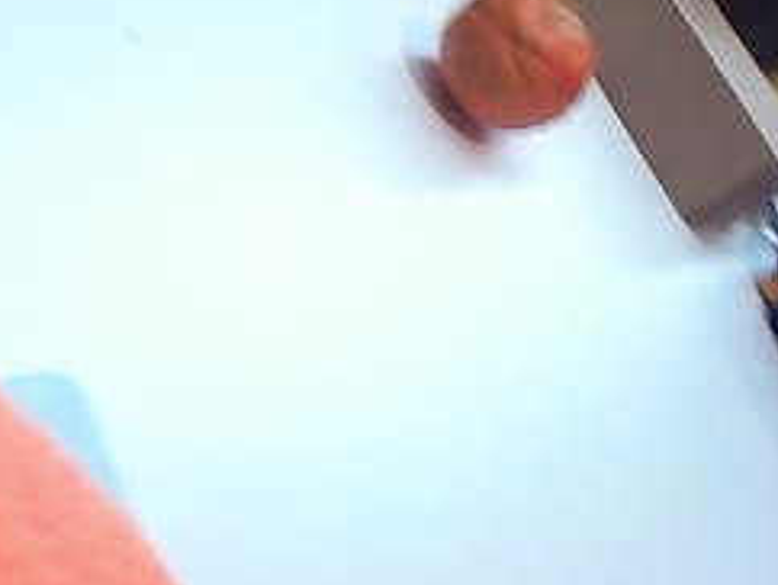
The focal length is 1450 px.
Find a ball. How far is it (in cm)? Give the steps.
Location: (519, 53)
Opposite edges: (463, 110), (570, 3)
Apparent span = √((570 - 463)² + (110 - 3)²) = 151 px
Actual span ≈ 7.6 cm
Distance from the camera = focal length · actual span / apparent span = 1450 · 7.6 / 151 = 73.0 cm
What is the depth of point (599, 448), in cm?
65.0
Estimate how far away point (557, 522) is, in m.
0.595
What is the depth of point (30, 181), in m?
0.507
